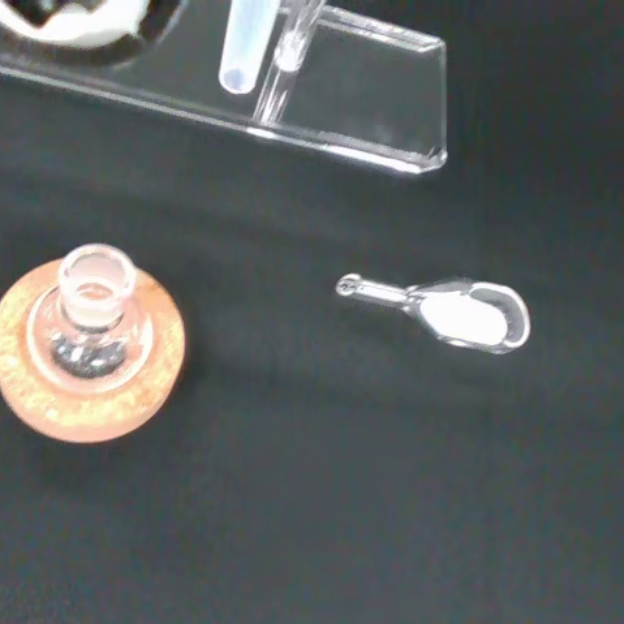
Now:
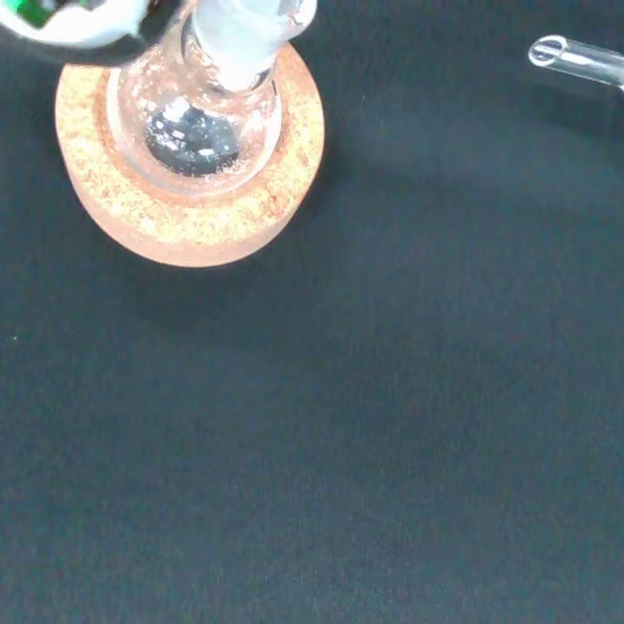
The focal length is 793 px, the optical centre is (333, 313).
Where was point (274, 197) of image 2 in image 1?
[146, 392]
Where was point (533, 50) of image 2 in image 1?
[339, 284]
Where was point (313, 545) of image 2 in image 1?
out of view
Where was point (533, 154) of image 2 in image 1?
[343, 355]
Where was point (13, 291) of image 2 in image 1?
out of view
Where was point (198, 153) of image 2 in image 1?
[91, 363]
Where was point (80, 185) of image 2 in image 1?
[4, 388]
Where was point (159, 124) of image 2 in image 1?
[62, 346]
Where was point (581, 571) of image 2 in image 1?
out of view
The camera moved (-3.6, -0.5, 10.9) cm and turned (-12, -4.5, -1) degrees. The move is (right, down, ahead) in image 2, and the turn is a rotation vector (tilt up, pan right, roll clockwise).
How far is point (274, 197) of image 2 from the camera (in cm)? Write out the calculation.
Match in image 1: (146, 392)
Lens distortion: small
Corrected for the turn = (146, 392) rotated by (12, 4.5, 1) degrees = (211, 223)
Disparity in x = 211 - 274 = -63 px
Pixels from centre = 211 - 333 = -122 px
Depth = (focal length * move right - pixels from centre * move ahead) / disparity = (793 * (-3.6) - (-122) * 10.9) / (-63) = (-2854.8 - (-1329.8)) / (-63) = -1525 / (-63) = 24.2 cm
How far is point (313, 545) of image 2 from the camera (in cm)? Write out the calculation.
Match in image 1: out of view, so can't triangulate
Depth by eye: about 25.2 cm
